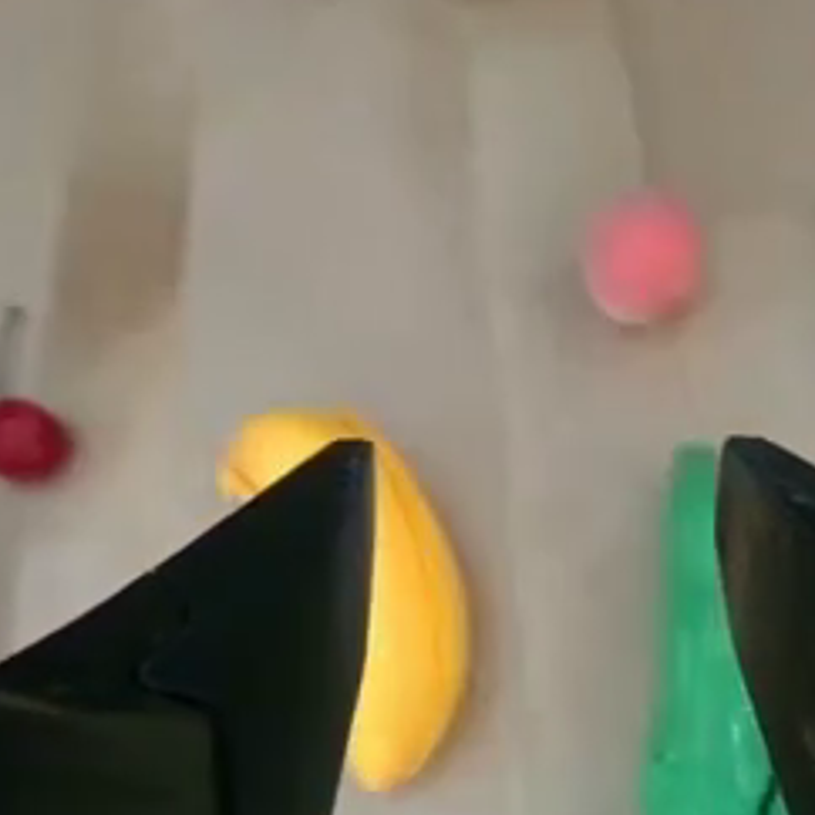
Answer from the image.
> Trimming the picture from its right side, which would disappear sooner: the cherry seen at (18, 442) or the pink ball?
the pink ball
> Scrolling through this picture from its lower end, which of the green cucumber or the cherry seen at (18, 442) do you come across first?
the green cucumber
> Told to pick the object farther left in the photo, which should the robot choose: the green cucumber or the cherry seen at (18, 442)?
the cherry
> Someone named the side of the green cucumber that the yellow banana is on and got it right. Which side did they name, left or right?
left
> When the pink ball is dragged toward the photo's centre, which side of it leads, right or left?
left
